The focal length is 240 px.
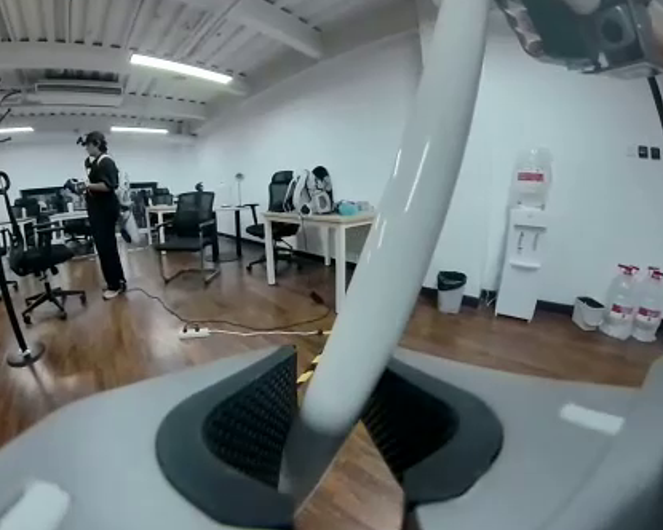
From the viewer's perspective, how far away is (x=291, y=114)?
2.892 m

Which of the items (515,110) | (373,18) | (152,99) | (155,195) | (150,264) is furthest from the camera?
(155,195)

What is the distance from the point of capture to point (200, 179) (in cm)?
491.7

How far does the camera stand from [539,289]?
5.045ft

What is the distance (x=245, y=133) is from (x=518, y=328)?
4.467m

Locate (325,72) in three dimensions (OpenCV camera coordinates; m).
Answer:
(-0.059, -2.352, 2.395)

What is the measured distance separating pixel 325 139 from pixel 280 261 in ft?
5.609

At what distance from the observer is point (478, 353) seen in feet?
4.491

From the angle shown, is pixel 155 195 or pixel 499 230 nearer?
pixel 499 230

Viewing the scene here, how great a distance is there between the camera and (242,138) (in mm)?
3670

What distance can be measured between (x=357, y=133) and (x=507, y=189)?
5.368 feet

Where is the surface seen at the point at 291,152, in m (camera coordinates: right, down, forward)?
(-0.552, -1.557, 3.071)

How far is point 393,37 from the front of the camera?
1.809 meters

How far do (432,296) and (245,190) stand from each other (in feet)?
11.122

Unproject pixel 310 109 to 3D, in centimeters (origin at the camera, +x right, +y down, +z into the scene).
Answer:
(-25.7, -199.1, 268.5)

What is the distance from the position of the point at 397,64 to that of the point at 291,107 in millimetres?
1568

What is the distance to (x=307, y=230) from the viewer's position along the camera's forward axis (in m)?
3.263

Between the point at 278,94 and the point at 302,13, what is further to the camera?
the point at 278,94

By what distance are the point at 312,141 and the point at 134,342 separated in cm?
280.9

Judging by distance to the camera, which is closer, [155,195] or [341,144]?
[341,144]

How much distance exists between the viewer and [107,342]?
4.119 ft

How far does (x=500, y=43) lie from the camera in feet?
4.148

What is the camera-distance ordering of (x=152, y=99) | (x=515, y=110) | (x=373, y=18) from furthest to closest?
(x=152, y=99)
(x=373, y=18)
(x=515, y=110)
